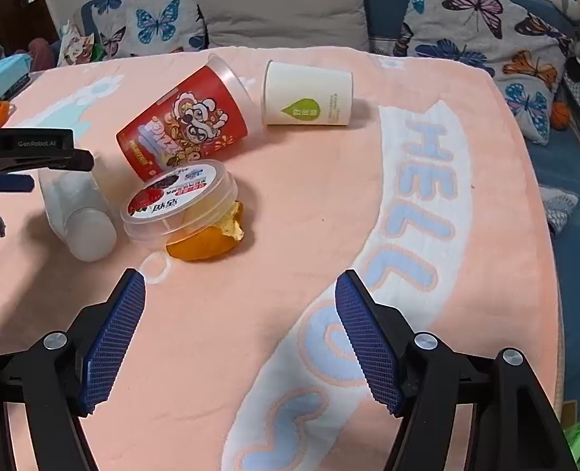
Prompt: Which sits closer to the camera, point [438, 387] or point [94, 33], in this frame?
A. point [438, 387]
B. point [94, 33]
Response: A. point [438, 387]

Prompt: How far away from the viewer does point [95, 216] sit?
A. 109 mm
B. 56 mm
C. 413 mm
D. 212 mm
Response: D. 212 mm

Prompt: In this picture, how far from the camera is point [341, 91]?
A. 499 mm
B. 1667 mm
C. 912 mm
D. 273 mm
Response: D. 273 mm

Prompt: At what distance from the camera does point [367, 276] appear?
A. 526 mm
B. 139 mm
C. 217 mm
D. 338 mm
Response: C. 217 mm

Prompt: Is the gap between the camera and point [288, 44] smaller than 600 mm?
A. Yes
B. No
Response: B. No

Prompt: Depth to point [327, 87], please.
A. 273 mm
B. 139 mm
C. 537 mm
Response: A. 273 mm

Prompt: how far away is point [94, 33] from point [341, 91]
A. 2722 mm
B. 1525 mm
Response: B. 1525 mm

